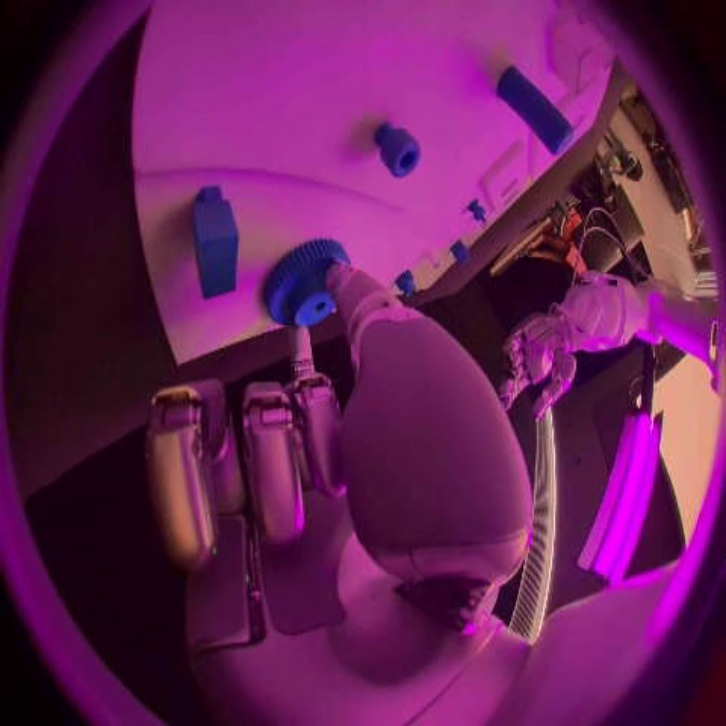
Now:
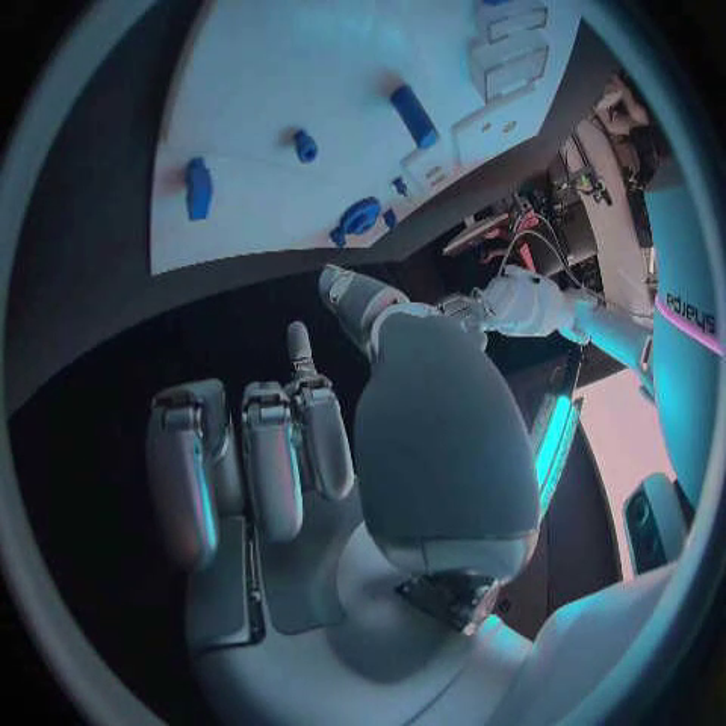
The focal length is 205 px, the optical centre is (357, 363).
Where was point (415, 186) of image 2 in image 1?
[489, 207]
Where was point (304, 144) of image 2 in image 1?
[399, 145]
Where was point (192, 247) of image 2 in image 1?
[229, 324]
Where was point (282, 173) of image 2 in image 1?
[350, 204]
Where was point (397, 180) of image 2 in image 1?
[472, 204]
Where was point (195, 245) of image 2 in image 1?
[233, 321]
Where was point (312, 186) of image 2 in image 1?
[385, 222]
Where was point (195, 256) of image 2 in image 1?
[235, 334]
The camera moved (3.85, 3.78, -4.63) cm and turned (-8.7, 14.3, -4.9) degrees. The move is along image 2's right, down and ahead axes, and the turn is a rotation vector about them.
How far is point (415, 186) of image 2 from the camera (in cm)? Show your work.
Match in image 1: (489, 207)
Lens distortion: too large to triangulate
Estimated depth ≈ 25.4 cm
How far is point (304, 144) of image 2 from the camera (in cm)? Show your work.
Match in image 1: (399, 145)
Lens distortion: too large to triangulate
Estimated depth ≈ 9.5 cm
